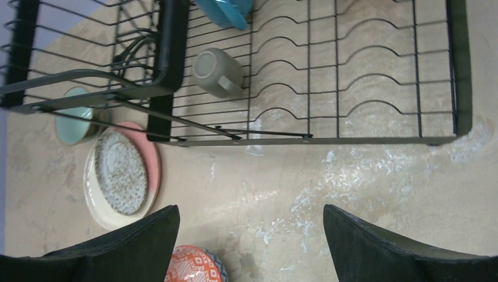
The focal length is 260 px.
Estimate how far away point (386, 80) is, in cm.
31.0
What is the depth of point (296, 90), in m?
0.35
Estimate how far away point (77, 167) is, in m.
0.57
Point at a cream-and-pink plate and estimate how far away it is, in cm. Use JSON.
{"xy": [108, 217], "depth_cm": 50.1}
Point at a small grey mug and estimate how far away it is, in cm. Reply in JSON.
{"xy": [216, 69], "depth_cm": 34.5}
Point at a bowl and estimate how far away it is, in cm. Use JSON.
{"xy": [75, 130], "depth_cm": 52.6}
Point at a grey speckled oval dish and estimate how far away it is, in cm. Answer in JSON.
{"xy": [120, 167], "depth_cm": 49.2}
